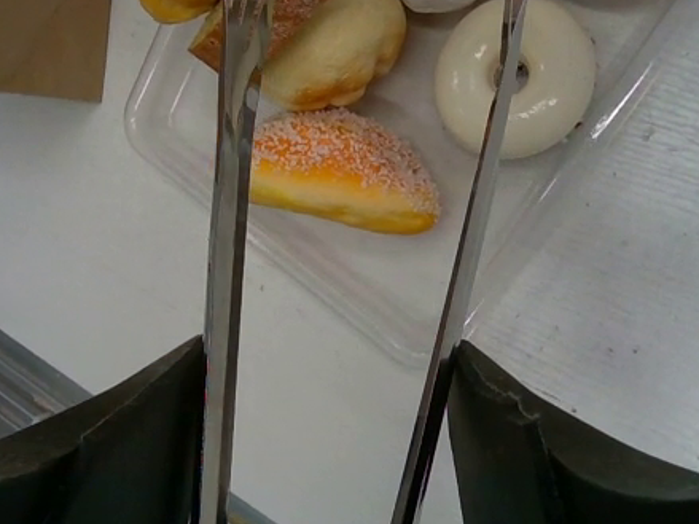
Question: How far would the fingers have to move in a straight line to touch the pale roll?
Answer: Looks like 15.8 centimeters.

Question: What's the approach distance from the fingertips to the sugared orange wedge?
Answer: Approximately 12.9 centimeters.

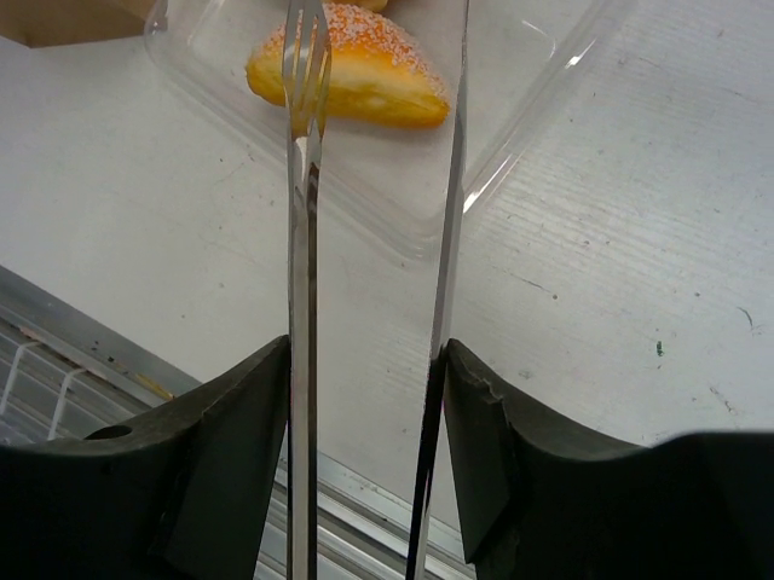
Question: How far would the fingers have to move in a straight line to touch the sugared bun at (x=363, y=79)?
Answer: Looks like 14.8 centimeters.

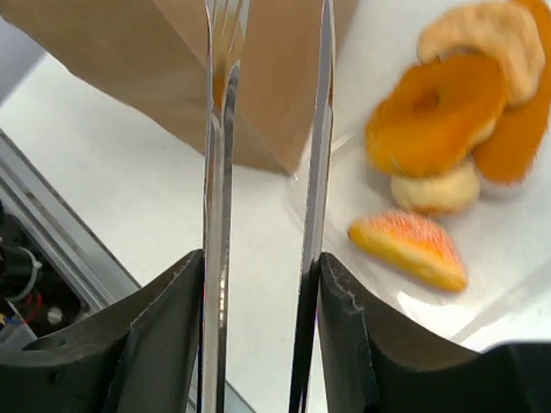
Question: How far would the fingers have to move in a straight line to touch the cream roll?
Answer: Looks like 28.0 centimeters.

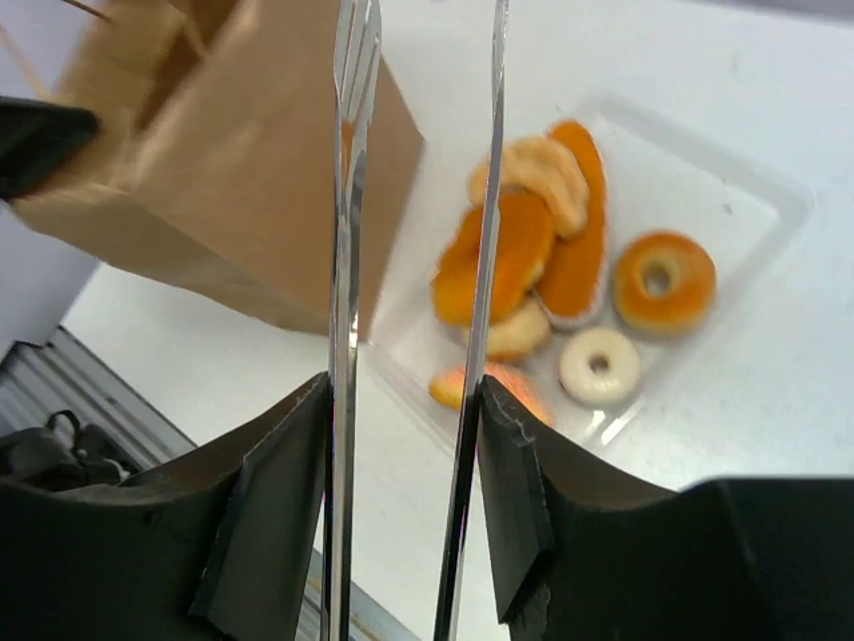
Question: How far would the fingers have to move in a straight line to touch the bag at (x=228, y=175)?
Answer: Looks like 26.6 centimeters.

